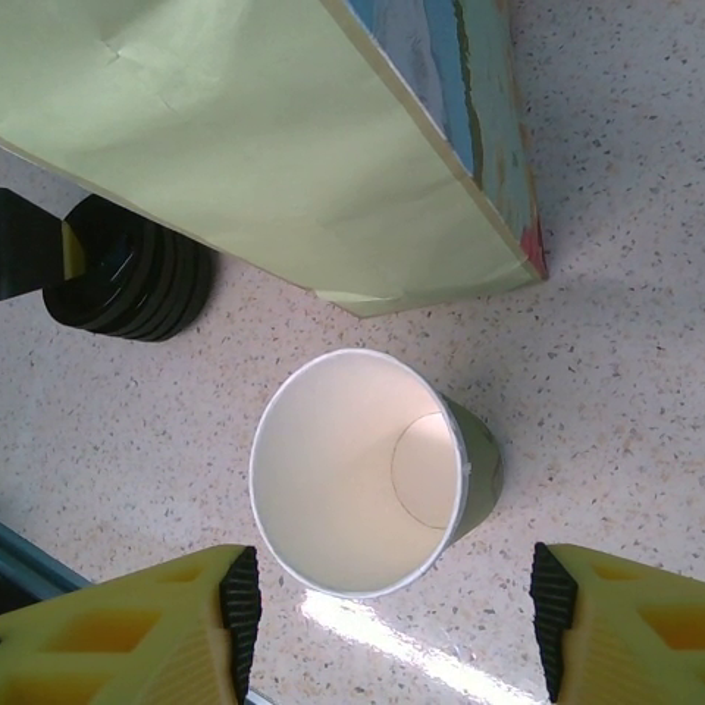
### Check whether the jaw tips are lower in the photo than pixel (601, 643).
No

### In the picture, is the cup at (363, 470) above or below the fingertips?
Above

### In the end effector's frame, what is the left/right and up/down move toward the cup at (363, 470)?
Left 1.3 centimetres and down 10.6 centimetres

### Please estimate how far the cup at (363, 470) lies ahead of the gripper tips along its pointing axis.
Approx. 16.6 centimetres

